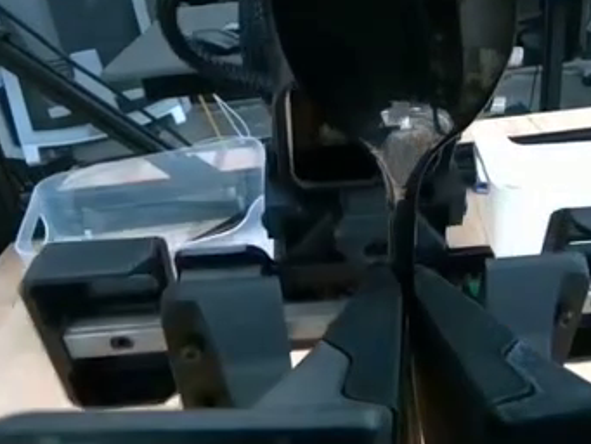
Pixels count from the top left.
distance from camera to the point at column 25, row 226 ... 459 mm
sensor-to-point at column 387, row 300 distance ... 88 mm
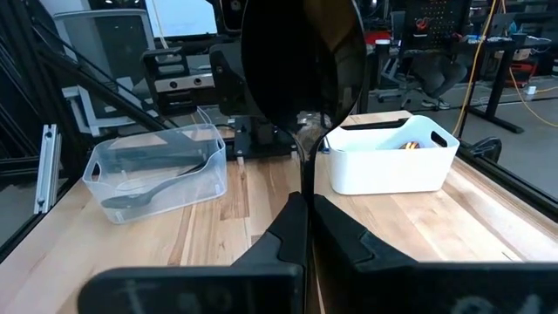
distance from camera to the point at column 293, row 112 ... 98 mm
sensor-to-point at column 248, row 174 distance ... 521 mm
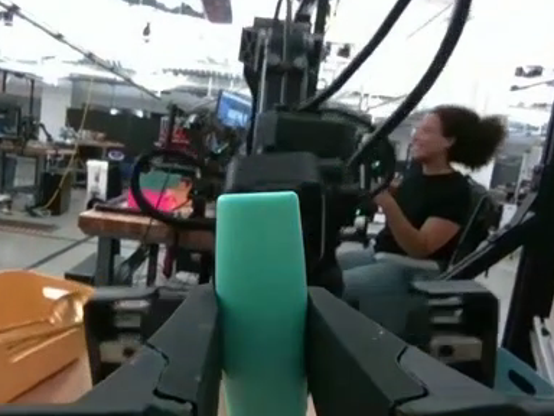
distance from camera to the point at column 65, row 143 ... 5087 mm
sensor-to-point at column 183, row 23 distance ... 5039 mm
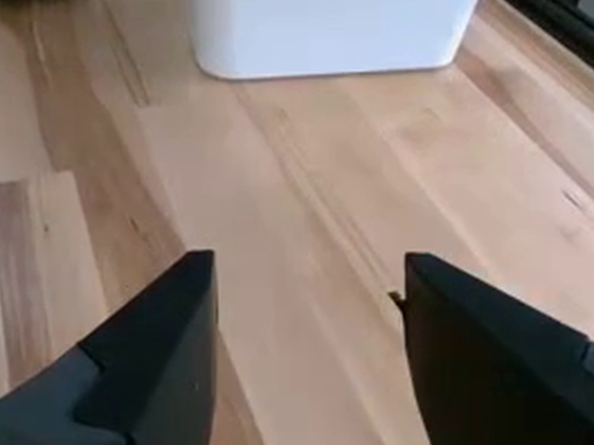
distance from camera to the point at column 309, row 196 ... 388 mm
sensor-to-point at column 57, row 293 distance ... 324 mm
